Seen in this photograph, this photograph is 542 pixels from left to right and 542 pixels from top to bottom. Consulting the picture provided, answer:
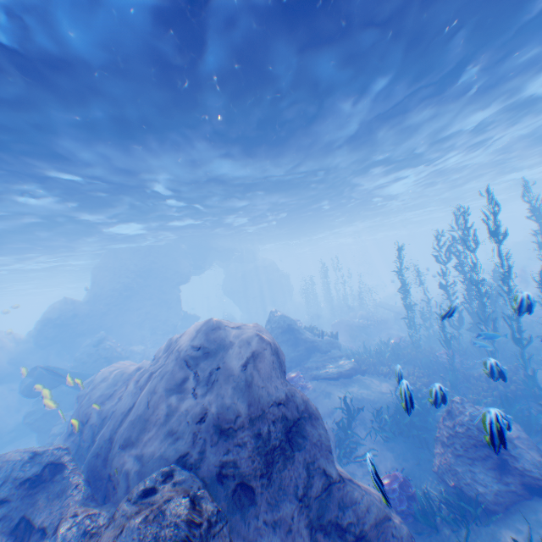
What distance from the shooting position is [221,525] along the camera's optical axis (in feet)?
11.3

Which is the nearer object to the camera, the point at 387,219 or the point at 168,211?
the point at 168,211

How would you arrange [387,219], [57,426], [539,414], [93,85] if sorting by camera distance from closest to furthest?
1. [93,85]
2. [539,414]
3. [57,426]
4. [387,219]

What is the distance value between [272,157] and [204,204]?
23.2ft

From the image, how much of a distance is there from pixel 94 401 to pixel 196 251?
79.9 ft

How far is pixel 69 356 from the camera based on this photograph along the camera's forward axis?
2317 cm

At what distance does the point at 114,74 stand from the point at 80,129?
2.98m

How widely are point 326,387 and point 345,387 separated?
879 millimetres

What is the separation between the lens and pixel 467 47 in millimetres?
8695

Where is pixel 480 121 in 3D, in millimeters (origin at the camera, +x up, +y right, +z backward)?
(7778, 10907, -14102)

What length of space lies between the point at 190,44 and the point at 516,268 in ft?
146

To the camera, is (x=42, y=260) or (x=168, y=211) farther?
(x=42, y=260)

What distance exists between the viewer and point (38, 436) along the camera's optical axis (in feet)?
53.3

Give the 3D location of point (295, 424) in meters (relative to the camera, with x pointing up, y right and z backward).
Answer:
(-3.20, 0.50, -5.64)

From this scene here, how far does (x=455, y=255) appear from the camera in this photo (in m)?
14.3

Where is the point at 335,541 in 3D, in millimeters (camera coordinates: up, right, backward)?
(-4926, 1179, -4934)

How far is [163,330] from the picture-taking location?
2788 centimetres

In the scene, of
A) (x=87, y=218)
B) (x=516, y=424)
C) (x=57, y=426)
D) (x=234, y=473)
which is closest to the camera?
(x=234, y=473)

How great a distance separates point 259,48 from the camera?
7344 mm

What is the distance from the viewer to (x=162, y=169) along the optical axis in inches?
511

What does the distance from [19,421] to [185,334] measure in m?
20.6

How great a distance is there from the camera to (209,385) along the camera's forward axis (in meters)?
5.98

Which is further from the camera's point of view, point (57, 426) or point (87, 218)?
point (87, 218)
